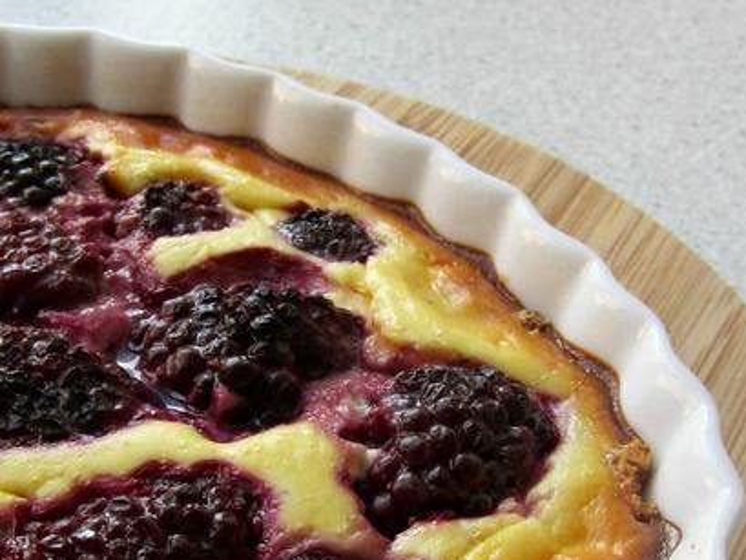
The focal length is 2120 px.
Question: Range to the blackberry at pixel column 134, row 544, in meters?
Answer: Estimated at 0.224 meters.

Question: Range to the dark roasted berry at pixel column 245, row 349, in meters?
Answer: Estimated at 0.244 meters.

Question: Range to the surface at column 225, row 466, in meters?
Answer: Estimated at 0.236 meters.

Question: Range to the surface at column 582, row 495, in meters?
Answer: Estimated at 0.243 meters.

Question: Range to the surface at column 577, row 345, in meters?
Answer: Estimated at 0.264 meters.

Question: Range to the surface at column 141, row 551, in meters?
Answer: Estimated at 0.224 meters.

